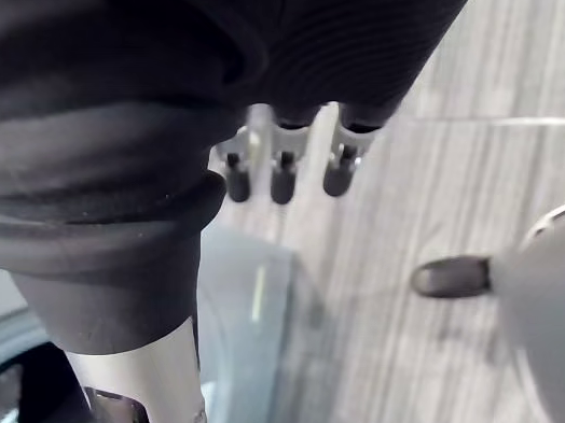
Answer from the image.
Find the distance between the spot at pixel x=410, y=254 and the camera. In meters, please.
around 0.611 meters
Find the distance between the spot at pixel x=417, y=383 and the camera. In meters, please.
around 0.561 meters
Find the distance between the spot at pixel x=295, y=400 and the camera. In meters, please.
around 0.636 meters
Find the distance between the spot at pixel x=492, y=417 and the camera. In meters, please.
around 0.504 meters
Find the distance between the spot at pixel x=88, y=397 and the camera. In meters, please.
around 0.064 meters
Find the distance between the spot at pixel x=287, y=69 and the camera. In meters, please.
around 0.064 meters
